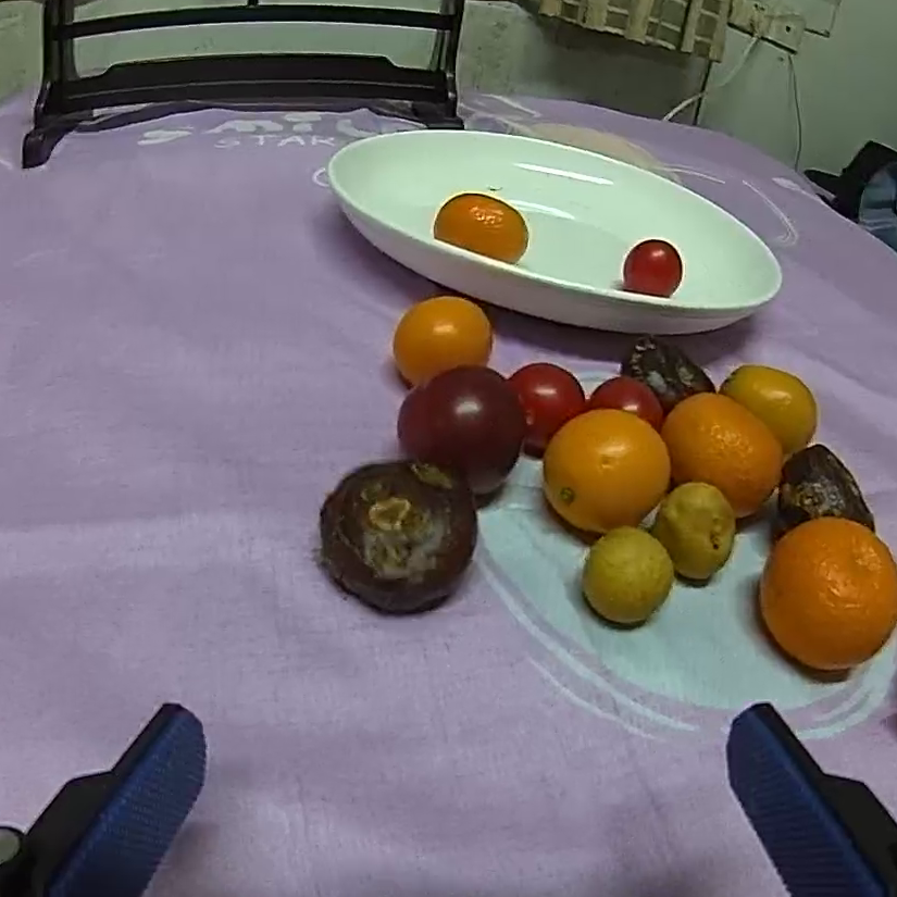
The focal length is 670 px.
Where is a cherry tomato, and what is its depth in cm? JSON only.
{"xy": [655, 263], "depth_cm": 29.8}
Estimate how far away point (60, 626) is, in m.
0.15
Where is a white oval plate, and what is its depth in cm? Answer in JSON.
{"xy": [587, 209], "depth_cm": 40.8}
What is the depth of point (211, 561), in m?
0.17
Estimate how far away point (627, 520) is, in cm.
19.5
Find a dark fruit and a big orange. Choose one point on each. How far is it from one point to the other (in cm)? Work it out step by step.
Dark fruit: pixel (400, 523), depth ≈ 16.9 cm
Big orange: pixel (606, 464), depth ≈ 18.9 cm
Offset across the image ≈ 5.9 cm
Depth offset = 18.9 − 16.9 = 2.0 cm
Straight-line distance = √(offset across the image² + depth offset²) = √(5.9² + 2.0²) = 6.2 cm
